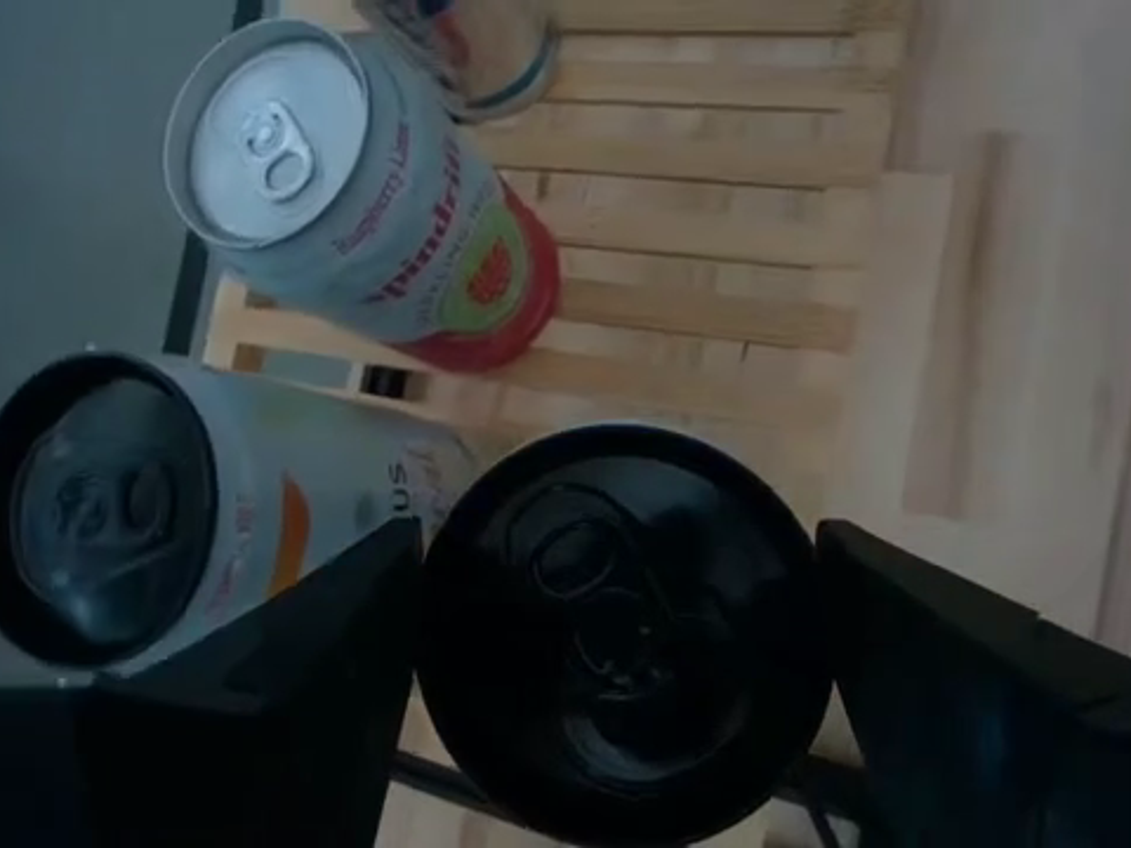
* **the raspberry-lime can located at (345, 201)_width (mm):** 58
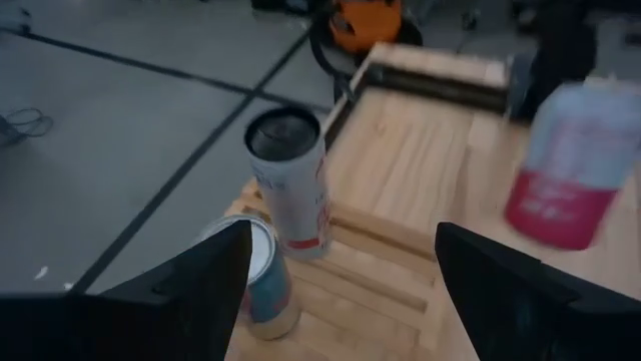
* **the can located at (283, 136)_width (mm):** 47
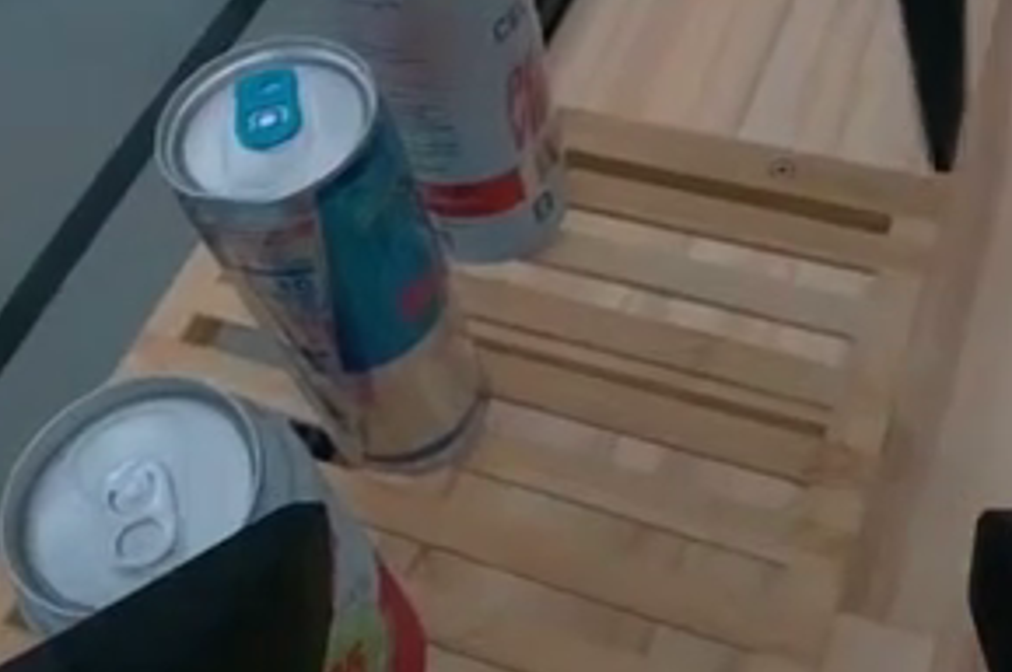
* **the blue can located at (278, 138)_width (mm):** 47
